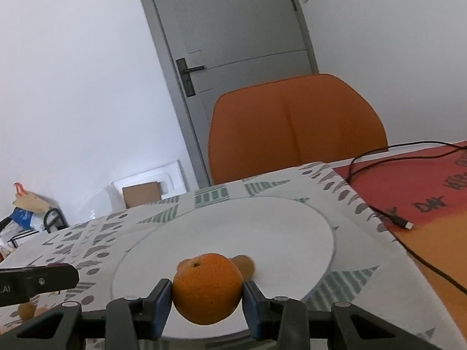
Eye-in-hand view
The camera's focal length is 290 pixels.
[INFO] the round white plate z-depth: 267 mm.
[INFO] width (the small orange fruit near (207, 283)): 30 mm.
